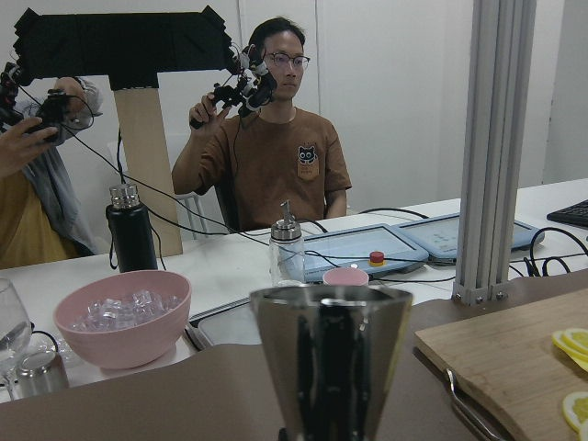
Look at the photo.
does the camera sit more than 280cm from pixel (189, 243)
No
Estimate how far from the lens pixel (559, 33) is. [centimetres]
201cm
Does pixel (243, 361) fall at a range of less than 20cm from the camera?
No
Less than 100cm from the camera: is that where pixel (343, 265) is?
Yes
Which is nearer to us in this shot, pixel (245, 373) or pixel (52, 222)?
Pixel (245, 373)
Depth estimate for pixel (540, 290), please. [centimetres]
57cm
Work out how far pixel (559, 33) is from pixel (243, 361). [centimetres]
229cm
